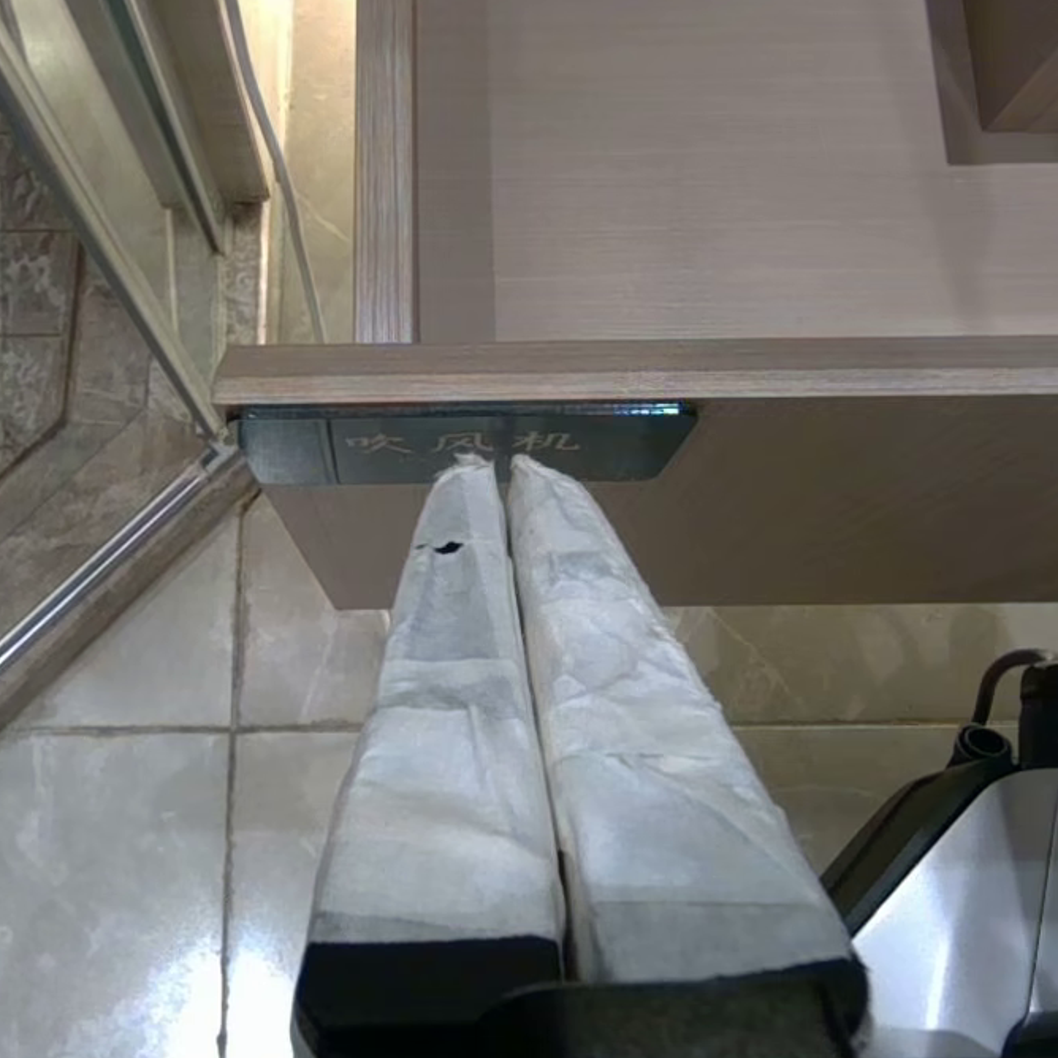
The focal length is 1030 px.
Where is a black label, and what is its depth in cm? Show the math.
Location: (361, 444)
Edges: (243, 447), (686, 441)
Size in the image = sqrt((686 - 243)**2 + (447 - 441)**2) = 443 px
Physical size ~ 9.5 cm
Depth = focal length * physical size / size in the image = 1030 * 9.5 / 443 = 22.1 cm
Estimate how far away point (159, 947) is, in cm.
59.1
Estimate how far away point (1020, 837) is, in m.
0.382
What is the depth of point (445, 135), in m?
0.439
